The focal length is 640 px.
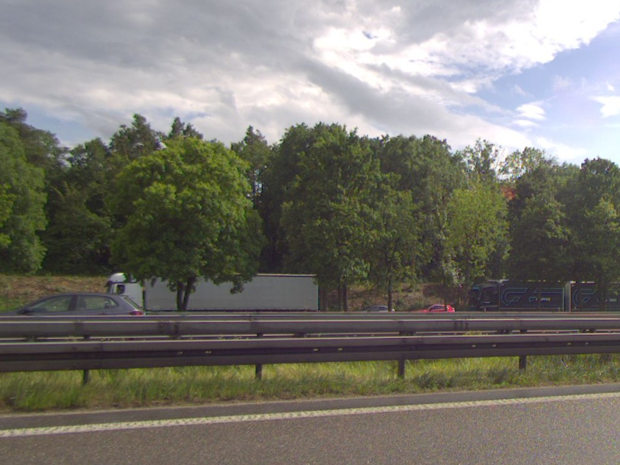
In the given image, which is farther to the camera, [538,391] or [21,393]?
[538,391]

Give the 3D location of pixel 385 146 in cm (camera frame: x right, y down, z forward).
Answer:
(880, -952, 7380)

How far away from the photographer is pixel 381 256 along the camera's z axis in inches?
1785

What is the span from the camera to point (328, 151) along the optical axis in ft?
130

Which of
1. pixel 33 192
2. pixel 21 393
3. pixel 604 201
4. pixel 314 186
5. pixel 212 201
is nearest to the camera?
pixel 21 393

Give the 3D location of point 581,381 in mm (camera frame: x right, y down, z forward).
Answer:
(3988, 2115, 8799)

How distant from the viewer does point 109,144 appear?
3315 inches

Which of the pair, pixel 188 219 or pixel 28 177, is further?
pixel 28 177

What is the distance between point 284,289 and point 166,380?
47397mm

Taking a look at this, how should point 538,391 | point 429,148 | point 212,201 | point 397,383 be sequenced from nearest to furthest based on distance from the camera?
point 397,383 < point 538,391 < point 212,201 < point 429,148

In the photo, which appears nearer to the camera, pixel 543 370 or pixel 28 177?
pixel 543 370

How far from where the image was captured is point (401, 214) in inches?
1814

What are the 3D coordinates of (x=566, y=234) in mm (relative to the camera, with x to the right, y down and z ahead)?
(19180, 15, 45538)

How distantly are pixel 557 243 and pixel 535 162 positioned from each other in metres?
34.9

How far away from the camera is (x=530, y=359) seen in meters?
9.94

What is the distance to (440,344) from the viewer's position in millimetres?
8758

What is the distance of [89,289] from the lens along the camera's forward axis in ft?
214

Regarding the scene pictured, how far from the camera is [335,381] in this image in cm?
827

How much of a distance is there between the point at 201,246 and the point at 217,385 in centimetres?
2890

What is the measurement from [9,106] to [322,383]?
80929 millimetres

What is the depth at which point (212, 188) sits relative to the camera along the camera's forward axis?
1365 inches

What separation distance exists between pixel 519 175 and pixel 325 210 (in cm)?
4391

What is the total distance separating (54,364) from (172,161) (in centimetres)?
2845
